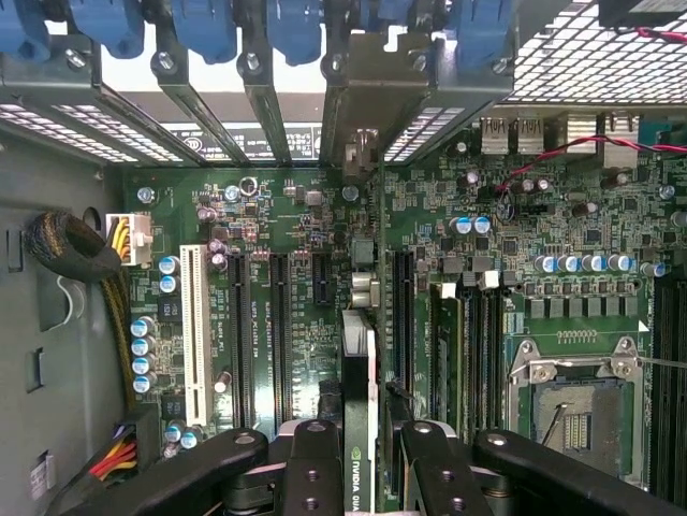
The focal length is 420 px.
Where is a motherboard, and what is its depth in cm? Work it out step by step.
Position in the image: (501, 289)
Edge pixels: (137, 343), (654, 299)
Apparent size = sqrt((654 - 137)**2 + (343 - 299)**2) = 519 px
Real size ~ 26.9 cm
Depth = focal length * real size / apparent size = 420 * 26.9 / 519 = 21.8 cm
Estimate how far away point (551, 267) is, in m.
0.21
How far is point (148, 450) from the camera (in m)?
0.20
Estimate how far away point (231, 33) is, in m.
0.09
